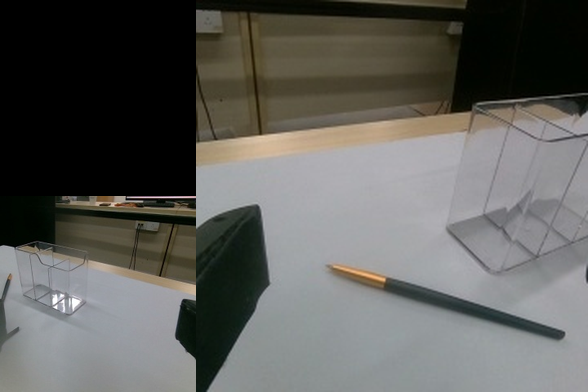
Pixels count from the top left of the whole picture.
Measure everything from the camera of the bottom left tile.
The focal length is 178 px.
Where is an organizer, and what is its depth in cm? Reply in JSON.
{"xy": [51, 275], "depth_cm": 29.2}
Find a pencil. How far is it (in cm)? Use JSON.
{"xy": [6, 287], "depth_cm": 39.4}
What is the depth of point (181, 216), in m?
0.931
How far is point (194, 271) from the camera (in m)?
1.352
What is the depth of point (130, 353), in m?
0.242
